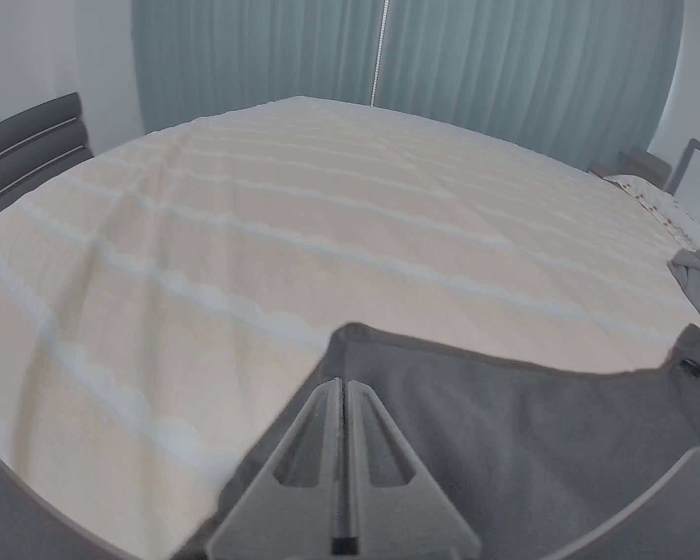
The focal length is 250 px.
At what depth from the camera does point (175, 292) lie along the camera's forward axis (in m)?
0.14

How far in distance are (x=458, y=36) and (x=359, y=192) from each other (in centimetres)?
122.6

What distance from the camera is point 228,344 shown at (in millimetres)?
123

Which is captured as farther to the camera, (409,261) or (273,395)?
(409,261)

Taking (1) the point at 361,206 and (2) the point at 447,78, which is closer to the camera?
(1) the point at 361,206

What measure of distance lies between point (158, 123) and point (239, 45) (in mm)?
870

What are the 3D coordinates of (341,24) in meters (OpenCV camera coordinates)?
(-0.028, -1.182, 0.842)

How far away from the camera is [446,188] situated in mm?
307

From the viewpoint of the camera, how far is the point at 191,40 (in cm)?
92.1

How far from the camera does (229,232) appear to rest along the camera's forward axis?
187 millimetres

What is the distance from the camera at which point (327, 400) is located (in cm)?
8.0

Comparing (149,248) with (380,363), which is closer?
(380,363)

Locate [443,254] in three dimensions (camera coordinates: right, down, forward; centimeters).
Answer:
(7.7, -2.0, 20.1)

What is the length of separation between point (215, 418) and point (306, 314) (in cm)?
7.2

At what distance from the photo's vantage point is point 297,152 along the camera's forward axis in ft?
1.11

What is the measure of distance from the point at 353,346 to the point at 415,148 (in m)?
0.44

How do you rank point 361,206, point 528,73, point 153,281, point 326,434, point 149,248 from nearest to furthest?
point 326,434, point 153,281, point 149,248, point 361,206, point 528,73

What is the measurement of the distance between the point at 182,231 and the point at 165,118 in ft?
6.23

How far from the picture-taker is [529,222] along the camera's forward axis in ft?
0.92

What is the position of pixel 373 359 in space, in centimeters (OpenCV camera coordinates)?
(1.2, 3.9, 12.1)

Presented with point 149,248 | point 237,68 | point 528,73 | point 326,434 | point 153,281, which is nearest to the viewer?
point 326,434

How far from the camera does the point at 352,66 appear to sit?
0.98m

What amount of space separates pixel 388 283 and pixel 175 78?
191.1 cm
